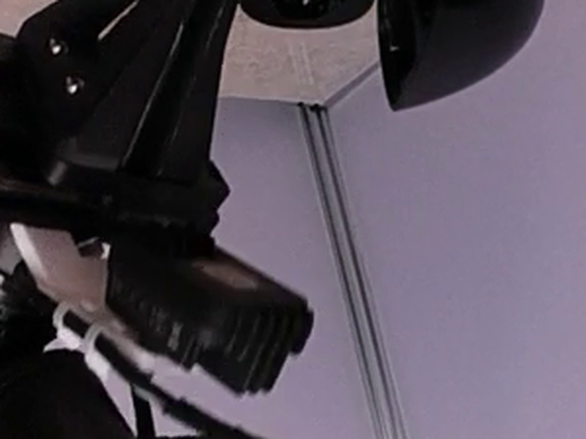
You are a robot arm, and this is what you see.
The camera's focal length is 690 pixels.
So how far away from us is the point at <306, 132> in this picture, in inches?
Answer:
42.6 in.
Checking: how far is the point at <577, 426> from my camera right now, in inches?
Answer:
28.3 in.
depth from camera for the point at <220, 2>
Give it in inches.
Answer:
7.6 in.
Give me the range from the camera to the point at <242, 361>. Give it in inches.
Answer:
6.3 in.
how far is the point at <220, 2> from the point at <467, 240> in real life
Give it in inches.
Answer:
27.9 in.
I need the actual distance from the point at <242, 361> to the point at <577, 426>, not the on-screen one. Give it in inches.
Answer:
26.8 in.
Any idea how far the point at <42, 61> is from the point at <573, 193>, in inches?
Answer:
25.3 in.
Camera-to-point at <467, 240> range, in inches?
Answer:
33.6 in.
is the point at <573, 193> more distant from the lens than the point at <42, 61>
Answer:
Yes.
